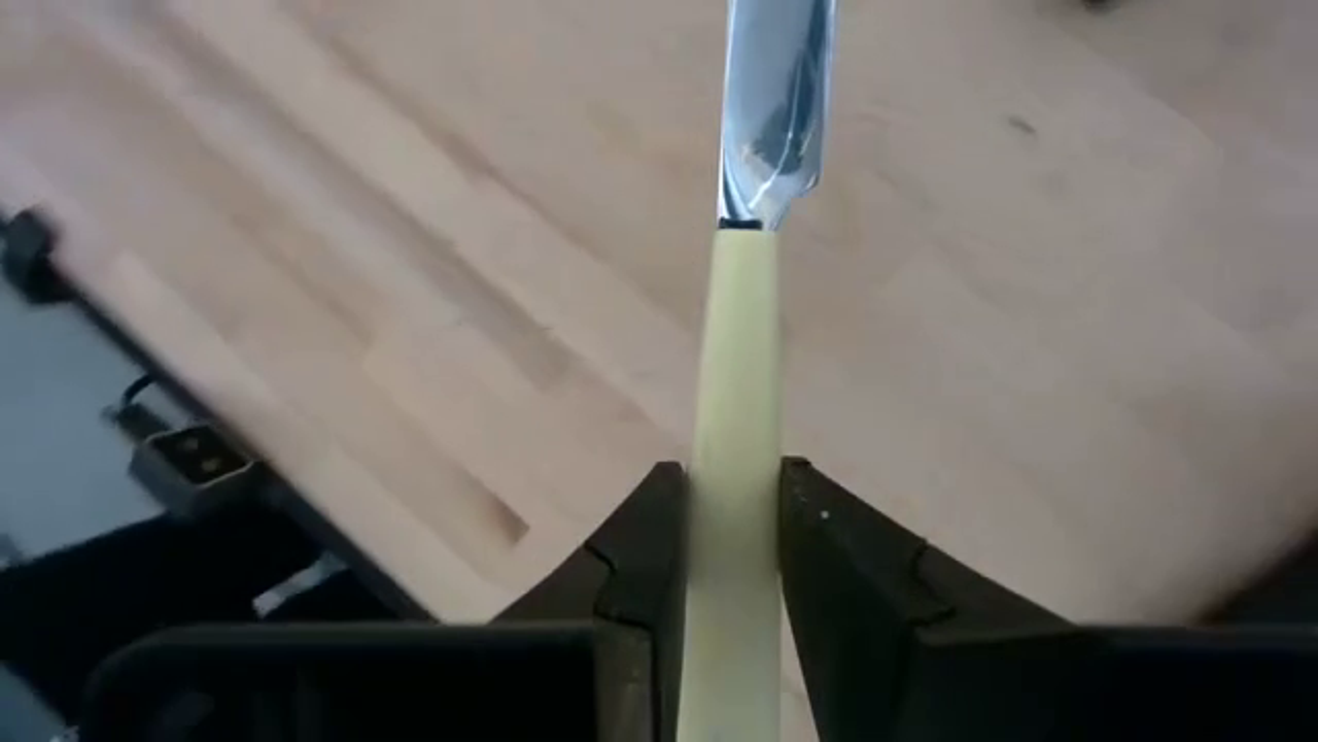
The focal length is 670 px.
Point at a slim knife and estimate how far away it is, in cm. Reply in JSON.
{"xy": [740, 392], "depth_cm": 10.1}
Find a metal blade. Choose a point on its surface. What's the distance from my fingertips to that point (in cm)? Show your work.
Where the fingertips would meet: pixel (726, 488), depth ≈ 10.9 cm
Metal blade: pixel (781, 99), depth ≈ 10.0 cm
Ahead = object depth − fingertip depth = 10.0 − 10.9 = -0.9 cm
Right of the fingertips ≈ 0.8 cm
Down from the fingertips ≈ -6.0 cm
Distance = √(ahead² + right² + down²) = √((-0.9)² + 0.8² + (-6.0)²) = 6.1 cm
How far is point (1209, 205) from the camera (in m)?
0.25
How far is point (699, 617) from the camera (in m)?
0.10
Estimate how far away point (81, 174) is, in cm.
43.3
